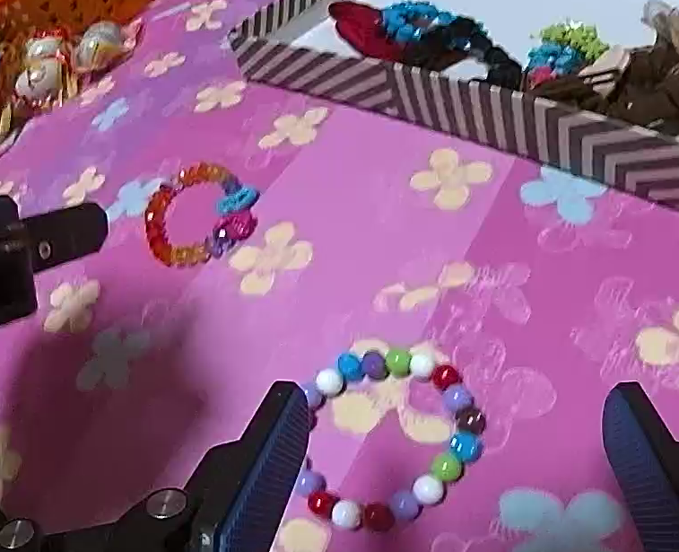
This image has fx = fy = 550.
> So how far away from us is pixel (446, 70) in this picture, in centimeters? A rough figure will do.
30
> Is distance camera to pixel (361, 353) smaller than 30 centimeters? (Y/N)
Y
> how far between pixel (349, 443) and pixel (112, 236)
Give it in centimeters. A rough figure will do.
19
